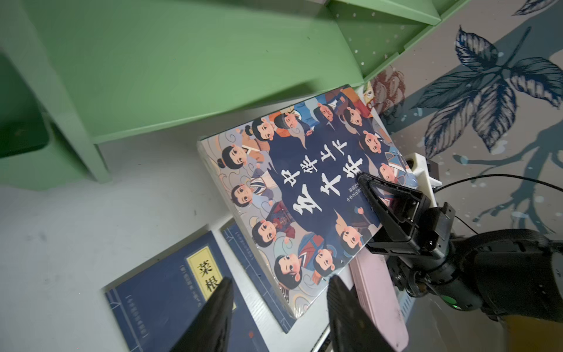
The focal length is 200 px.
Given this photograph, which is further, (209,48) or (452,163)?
(452,163)

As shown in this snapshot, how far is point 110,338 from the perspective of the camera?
224 millimetres

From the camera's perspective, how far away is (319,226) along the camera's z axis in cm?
20.4

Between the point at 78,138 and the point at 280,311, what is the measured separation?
32.7 cm

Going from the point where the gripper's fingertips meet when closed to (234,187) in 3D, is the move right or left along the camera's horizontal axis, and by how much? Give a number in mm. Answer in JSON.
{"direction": "left", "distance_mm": 41}

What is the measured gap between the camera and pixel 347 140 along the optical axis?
255mm

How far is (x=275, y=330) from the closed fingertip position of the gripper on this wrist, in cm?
28.9

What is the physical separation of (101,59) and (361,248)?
31.1 cm

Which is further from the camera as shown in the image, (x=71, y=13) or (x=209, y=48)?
(x=209, y=48)

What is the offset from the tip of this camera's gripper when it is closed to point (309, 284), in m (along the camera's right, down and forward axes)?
(0.028, 0.047, 0.089)

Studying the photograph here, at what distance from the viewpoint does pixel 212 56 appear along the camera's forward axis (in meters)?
0.25

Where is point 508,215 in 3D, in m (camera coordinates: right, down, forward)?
(0.692, 0.125, 0.601)

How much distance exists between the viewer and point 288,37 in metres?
0.35

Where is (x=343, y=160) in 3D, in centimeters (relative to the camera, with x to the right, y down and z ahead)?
(7.7, -1.2, 24.2)

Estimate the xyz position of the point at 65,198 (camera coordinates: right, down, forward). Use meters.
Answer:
(-0.259, 0.030, 0.238)

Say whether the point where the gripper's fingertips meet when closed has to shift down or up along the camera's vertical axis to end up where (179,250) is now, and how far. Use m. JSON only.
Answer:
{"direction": "down", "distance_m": 0.050}

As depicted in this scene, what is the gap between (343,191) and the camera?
0.23m

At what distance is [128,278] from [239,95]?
0.840 ft

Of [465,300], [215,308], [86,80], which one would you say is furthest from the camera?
[465,300]

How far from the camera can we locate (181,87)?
0.22 m

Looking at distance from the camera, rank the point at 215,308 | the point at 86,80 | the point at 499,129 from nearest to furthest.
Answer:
the point at 215,308, the point at 86,80, the point at 499,129

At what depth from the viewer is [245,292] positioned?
12.18 inches

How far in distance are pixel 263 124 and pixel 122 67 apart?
0.15 meters

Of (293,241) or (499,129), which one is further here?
(499,129)

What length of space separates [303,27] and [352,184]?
12.43 inches

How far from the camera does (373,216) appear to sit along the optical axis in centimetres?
23.3

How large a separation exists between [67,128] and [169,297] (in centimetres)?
21.2
